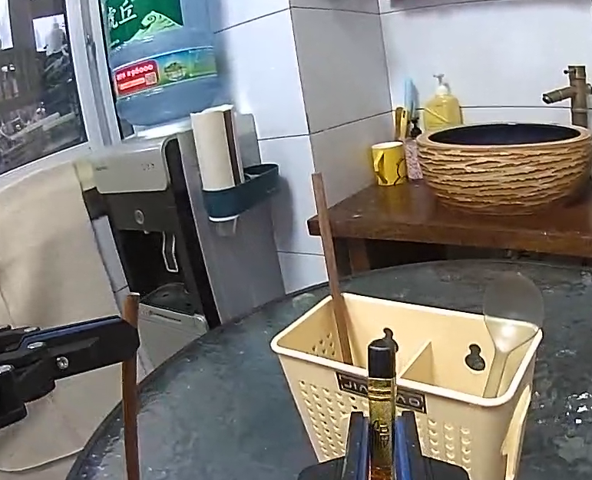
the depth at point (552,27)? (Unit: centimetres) It's roughly 98.2 cm from the lens.
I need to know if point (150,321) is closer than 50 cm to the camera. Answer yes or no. no
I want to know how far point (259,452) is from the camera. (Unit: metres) Its depth is about 0.401 m.
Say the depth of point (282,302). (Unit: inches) Depth: 27.1 in.
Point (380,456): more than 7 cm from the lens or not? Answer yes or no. yes
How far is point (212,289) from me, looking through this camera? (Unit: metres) 1.080 m or so.
